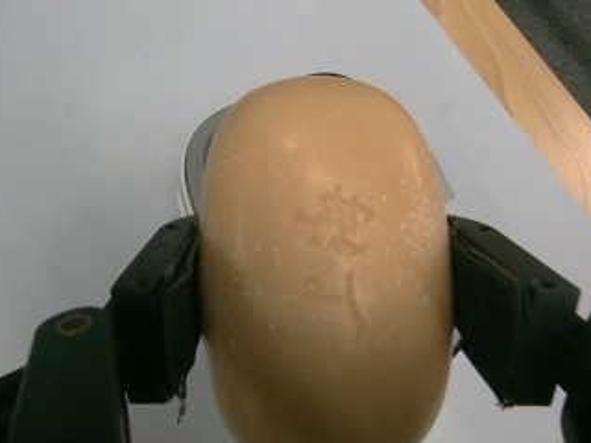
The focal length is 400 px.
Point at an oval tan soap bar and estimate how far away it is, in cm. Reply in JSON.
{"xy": [325, 294], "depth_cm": 7.3}
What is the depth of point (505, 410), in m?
0.192
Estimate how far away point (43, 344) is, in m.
0.060
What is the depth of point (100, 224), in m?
0.194
